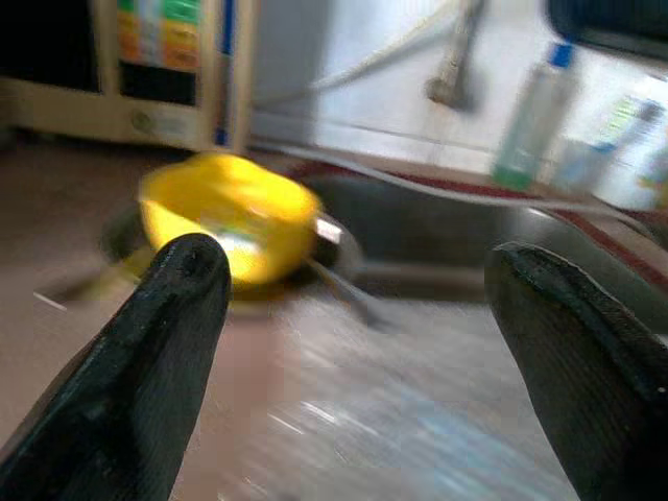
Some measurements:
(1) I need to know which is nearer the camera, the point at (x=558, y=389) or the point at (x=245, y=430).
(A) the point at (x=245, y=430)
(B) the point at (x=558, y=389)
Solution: B
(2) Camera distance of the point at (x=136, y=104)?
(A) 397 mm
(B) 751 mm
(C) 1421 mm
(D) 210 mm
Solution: A
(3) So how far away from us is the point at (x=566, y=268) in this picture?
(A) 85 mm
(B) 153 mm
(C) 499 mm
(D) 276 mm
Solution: A
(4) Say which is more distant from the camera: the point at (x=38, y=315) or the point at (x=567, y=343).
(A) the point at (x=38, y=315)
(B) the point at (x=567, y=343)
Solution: A
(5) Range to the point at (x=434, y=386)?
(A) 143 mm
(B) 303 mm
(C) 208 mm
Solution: C
